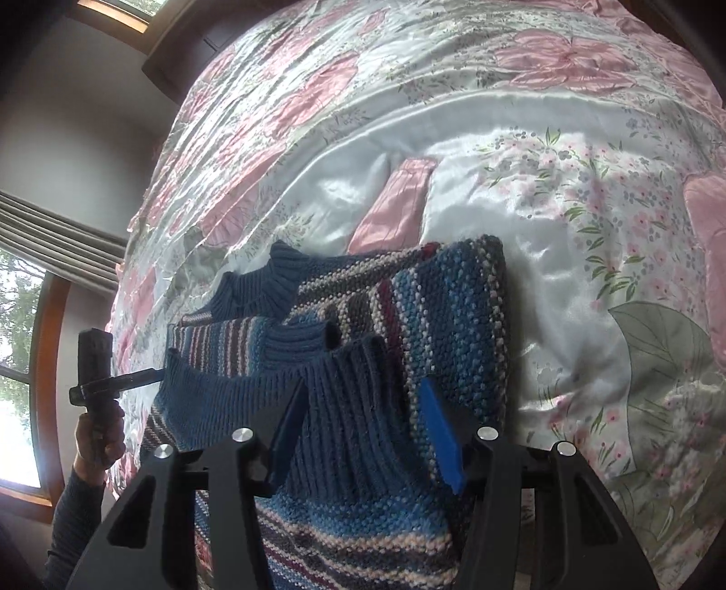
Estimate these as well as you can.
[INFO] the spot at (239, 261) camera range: 0.321 m
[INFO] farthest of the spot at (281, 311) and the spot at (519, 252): the spot at (281, 311)
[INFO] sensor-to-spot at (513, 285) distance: 0.121 m
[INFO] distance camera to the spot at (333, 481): 0.125 m
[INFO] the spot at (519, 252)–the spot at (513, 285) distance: 0.018 m
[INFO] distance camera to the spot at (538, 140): 0.125 m
